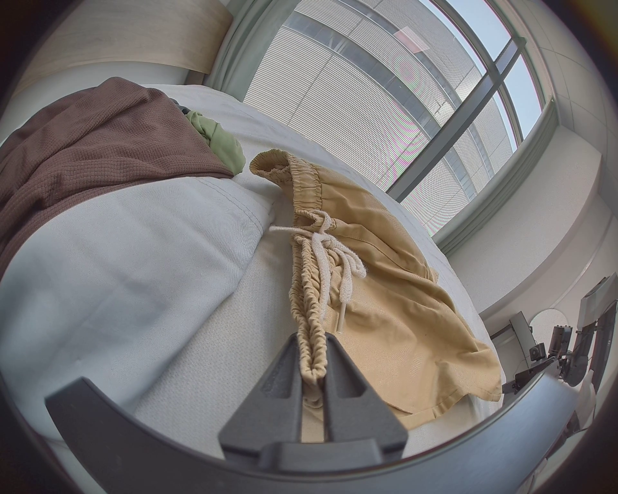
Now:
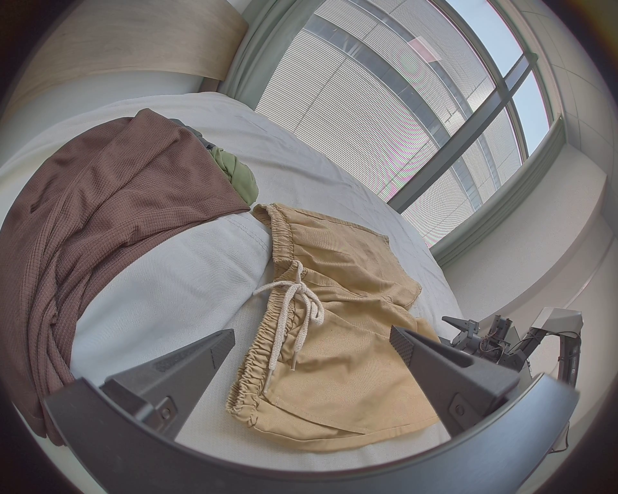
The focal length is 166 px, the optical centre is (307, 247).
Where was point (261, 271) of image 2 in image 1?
[249, 252]
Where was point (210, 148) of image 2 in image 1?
[186, 112]
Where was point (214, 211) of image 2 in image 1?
[178, 167]
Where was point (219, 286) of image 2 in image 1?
[175, 274]
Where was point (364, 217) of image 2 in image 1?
hidden
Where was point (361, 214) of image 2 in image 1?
hidden
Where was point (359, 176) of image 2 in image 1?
[354, 166]
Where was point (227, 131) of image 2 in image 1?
[211, 112]
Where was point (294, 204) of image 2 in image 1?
hidden
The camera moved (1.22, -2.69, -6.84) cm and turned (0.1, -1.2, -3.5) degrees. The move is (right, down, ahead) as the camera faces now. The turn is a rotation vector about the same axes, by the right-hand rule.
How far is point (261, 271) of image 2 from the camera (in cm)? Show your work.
In image 1: (249, 252)
Lens distortion: small
Without the rotation = (249, 252) rotated by (-0.1, 1.2, 3.5) degrees = (253, 249)
Shift in y = 249 - 271 = -22 px
Pixels from centre = 249 - 247 = 2 px
Depth = (focal length * move down - pixels from centre * move ahead) / shift = (166 * (-2.69) - 2 * (-6.84)) / (-22) = (-446.54 - (-13.68)) / (-22) = -432.86 / (-22) = 19.7 cm
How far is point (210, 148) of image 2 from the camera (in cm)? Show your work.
In image 1: (186, 112)
Lens distortion: too large to triangulate
Estimated depth: about 22.7 cm
